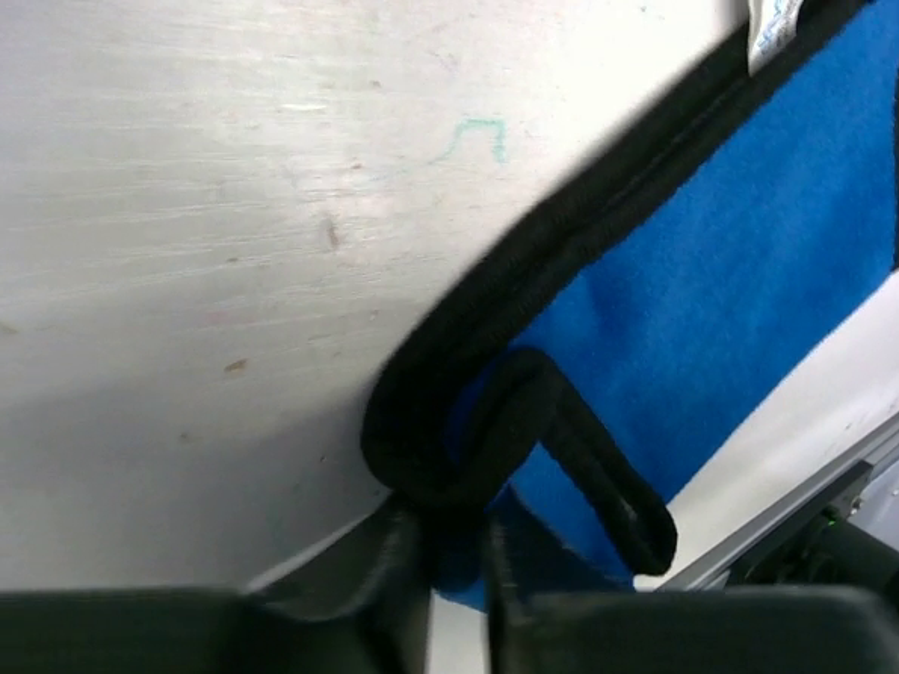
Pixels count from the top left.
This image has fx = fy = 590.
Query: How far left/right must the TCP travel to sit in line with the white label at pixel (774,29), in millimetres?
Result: About 84 millimetres to the right, I think.
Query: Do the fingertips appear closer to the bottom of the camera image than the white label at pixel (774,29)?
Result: Yes.
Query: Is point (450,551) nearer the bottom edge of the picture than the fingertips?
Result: Yes.
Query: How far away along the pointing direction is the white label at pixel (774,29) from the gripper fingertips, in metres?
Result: The white label at pixel (774,29): 0.090 metres.
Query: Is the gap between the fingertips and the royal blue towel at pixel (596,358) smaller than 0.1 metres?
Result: yes
